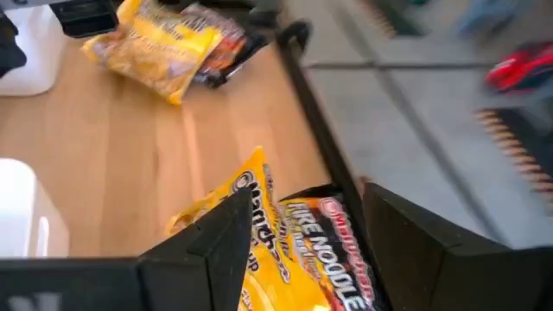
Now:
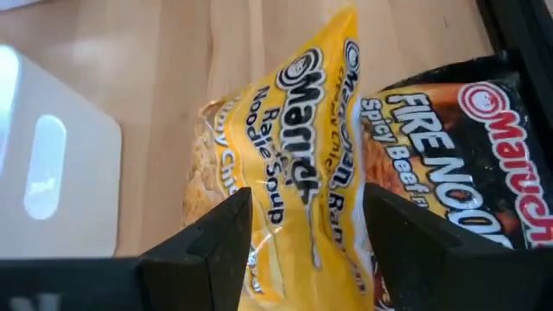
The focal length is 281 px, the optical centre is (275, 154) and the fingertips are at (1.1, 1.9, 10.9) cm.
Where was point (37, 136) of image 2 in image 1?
[39, 230]
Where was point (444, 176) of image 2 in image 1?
[319, 246]
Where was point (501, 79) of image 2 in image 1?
[336, 196]
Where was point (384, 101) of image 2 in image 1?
[285, 206]
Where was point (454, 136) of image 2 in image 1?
[321, 225]
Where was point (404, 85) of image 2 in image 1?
[294, 197]
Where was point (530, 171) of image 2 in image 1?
[353, 241]
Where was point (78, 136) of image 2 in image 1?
[53, 233]
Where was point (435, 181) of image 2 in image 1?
[316, 250]
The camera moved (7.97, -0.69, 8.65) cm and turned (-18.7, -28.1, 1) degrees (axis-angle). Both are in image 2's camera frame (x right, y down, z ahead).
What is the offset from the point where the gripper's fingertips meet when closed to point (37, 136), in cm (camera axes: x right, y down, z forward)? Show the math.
Match in image 1: (39, 230)
Lens distortion: small
Corrected for the turn = (39, 230) rotated by (18.7, 28.1, -1) degrees = (220, 131)
Parallax in x = 220 - 37 = 183 px
Pixels from centre = 220 - 275 = -55 px
Depth = (focal length * move right - pixels from centre * move ahead) / parallax = (281 * 7.97 - (-55) * 8.65) / 183 = (2239.57 - (-475.75)) / 183 = 2715.32 / 183 = 14.8 cm
Right of the camera ≈ -12.7 cm
Down from the camera ≈ -1.0 cm
Offset = (right, down, depth) - fingertips = (-12.7, -1.0, 14.8) - (1.1, 1.9, 10.9) = (-13.8, -2.9, 3.9) cm
Would the fingertips close on that exact spot? no
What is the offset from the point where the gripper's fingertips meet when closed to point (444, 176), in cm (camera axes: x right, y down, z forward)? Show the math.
Match in image 1: (319, 246)
Lens distortion: small
Corrected for the turn = (319, 246) rotated by (18.7, 28.1, -1) degrees = (481, 157)
Parallax in x = 481 - 444 = 37 px
Pixels from centre = 481 - 275 = 206 px
Depth = (focal length * move right - pixels from centre * move ahead) / parallax = (281 * 7.97 - 206 * 8.65) / 37 = (2239.57 - 1781.9) / 37 = 457.67 / 37 = 12.4 cm
Right of the camera = (x - centre x) * depth / focal length = (444 - 275) * 12.4 / 281 = 7.5 cm
Down from the camera = (y - centre y) * depth / focal length = (176 - 154) * 12.4 / 281 = 1.0 cm
Offset = (right, down, depth) - fingertips = (7.5, 1.0, 12.4) - (1.1, 1.9, 10.9) = (6.4, -0.9, 1.5) cm
Would the fingertips close on that exact spot? no
